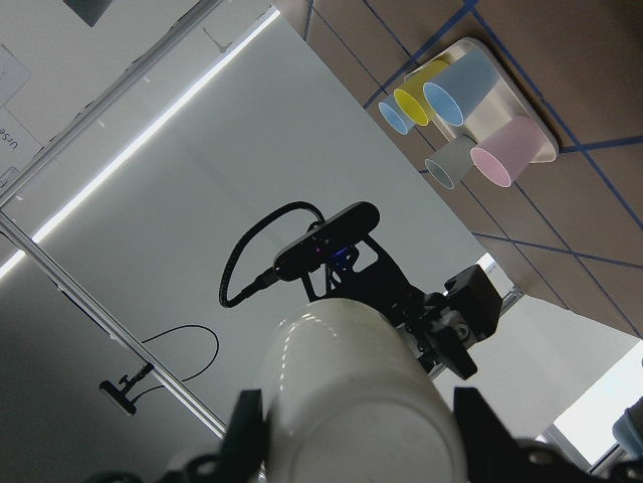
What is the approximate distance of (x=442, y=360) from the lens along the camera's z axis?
0.838 ft

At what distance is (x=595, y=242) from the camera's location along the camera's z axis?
2.582ft

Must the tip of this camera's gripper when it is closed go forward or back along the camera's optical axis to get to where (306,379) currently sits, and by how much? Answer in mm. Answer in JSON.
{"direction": "back", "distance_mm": 24}

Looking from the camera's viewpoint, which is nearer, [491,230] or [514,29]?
[514,29]

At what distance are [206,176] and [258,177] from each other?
0.265 metres

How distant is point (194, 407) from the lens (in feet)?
4.366

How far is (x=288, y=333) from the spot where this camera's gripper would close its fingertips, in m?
0.041

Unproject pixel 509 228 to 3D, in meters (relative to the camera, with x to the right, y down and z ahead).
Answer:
(0.427, -0.029, 1.072)

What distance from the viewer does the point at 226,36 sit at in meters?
2.336

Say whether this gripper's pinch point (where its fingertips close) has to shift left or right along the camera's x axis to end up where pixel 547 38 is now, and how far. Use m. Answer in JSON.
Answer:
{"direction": "right", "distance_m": 0.236}

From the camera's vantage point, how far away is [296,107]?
95.41 inches

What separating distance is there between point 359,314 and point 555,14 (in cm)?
45.7

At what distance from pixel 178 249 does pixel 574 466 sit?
2441 millimetres

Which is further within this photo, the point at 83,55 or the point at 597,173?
the point at 83,55

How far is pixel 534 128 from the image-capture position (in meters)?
0.645

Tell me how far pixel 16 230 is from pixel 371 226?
4.143ft

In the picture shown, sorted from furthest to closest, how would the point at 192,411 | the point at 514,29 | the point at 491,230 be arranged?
the point at 192,411 → the point at 491,230 → the point at 514,29

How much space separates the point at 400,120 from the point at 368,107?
420mm

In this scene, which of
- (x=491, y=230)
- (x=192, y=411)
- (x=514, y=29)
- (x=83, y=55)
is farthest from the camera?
(x=83, y=55)

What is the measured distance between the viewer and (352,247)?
336mm

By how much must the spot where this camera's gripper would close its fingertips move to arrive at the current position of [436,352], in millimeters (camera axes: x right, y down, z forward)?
(49, 2, 91)

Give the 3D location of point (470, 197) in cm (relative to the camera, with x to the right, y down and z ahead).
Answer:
(35.5, -10.6, 112.8)

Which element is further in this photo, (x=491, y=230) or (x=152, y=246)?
(x=152, y=246)

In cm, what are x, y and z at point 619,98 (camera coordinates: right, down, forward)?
(31.6, -15.3, 49.7)

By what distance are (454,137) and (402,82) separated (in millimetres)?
151

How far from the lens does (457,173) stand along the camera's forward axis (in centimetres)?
86.1

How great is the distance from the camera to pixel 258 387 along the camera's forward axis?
0.508 ft
